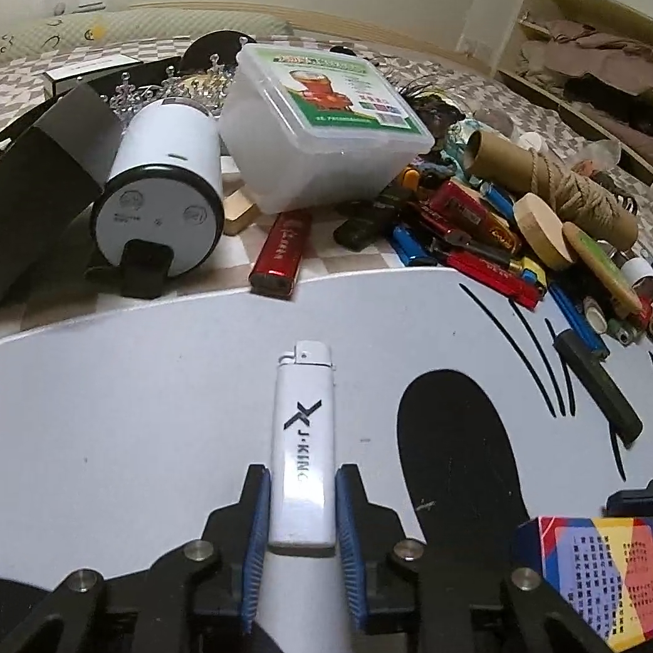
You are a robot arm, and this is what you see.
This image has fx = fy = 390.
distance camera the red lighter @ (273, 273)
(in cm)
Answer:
That's 17.0 cm.
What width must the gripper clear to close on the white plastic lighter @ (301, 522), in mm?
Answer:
Maybe 21 mm.
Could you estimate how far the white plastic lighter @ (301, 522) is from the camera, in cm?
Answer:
11.4 cm, roughly.
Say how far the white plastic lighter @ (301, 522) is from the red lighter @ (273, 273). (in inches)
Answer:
Looks like 4.3 in.
